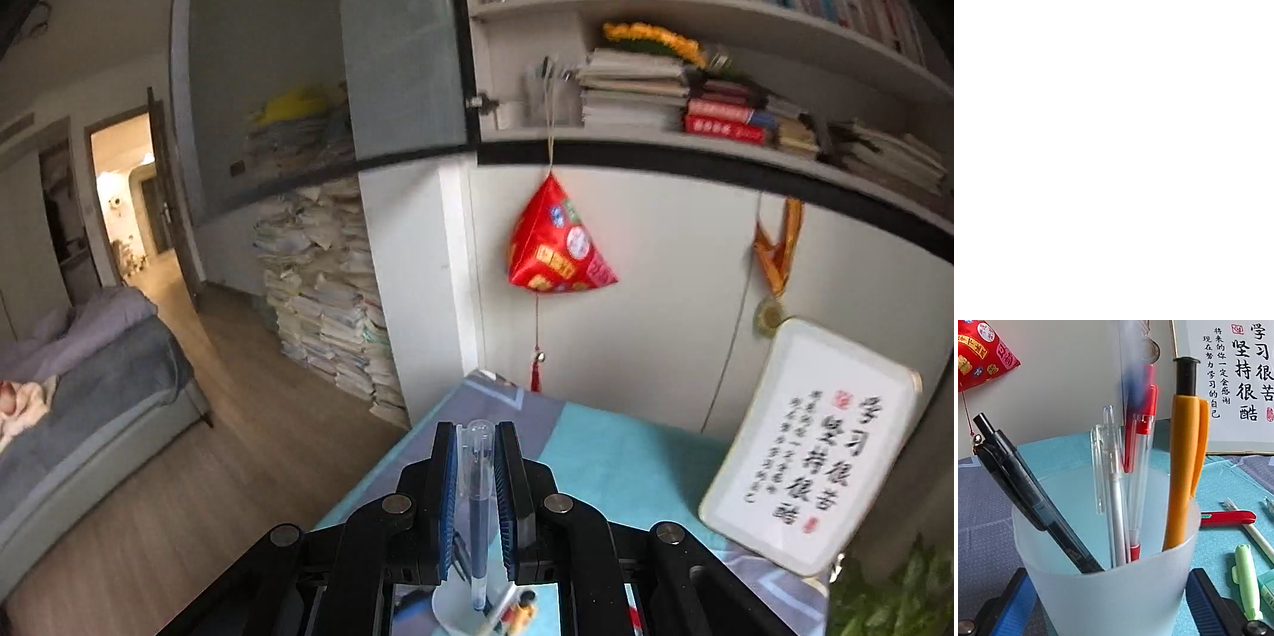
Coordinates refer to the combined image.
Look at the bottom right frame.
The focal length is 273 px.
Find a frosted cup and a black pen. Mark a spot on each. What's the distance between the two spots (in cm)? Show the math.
Frosted cup: at (1113, 591), depth ≈ 8.4 cm
Black pen: at (1024, 489), depth ≈ 10.5 cm
Difference in the image plane ≈ 4.9 cm
Depth difference = 10.5 - 8.4 = 2.1 cm
Total distance = sqrt(difference in the image plane^2 + depth difference^2) = sqrt(4.9^2 + 2.1^2) = 5.3 cm
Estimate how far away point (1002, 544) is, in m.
0.222
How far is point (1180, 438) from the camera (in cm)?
9.0
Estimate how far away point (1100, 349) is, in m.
0.535
